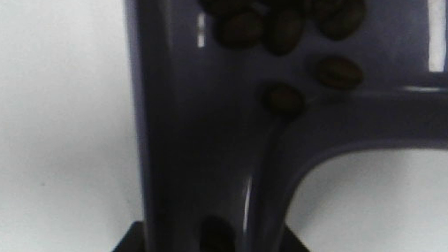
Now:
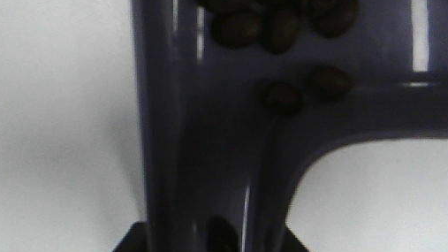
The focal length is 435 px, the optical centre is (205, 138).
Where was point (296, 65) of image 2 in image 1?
moved
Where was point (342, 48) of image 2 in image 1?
moved
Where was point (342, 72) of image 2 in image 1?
moved
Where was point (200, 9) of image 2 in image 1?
moved
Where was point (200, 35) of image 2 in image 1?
moved
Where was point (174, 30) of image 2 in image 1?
moved
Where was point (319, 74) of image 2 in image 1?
moved
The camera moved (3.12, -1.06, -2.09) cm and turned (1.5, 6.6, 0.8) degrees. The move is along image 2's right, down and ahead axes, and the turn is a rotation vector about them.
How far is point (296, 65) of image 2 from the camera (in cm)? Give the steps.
In image 1: it moved, so can't triangulate
Depth by eye ≈ 11.9 cm
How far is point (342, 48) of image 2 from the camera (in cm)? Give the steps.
In image 1: it moved, so can't triangulate
Depth by eye ≈ 11.8 cm
